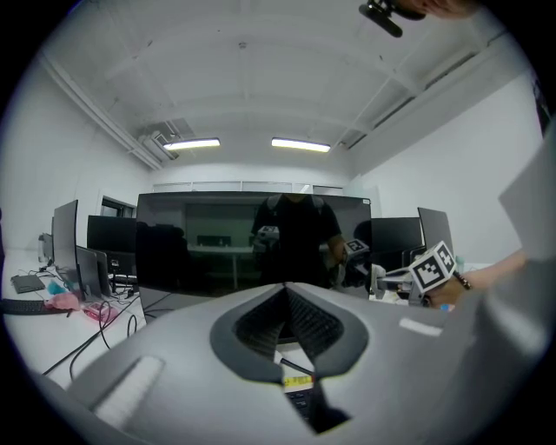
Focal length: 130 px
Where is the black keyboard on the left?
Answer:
The black keyboard is on the white desk at the left.
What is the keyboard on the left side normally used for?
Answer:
It is normally used for typing text and commands into a computer.
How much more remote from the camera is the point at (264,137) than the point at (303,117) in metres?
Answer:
About 0.5 meters further away.
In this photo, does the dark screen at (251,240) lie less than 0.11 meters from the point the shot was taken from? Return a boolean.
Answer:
false
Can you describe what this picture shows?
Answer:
A wide-angle view past a gripper's jaws shows a white-walled room with monitors and cables on white desks, a large dark screen reflecting a person, and a hand on the right near a black-and-white marker.
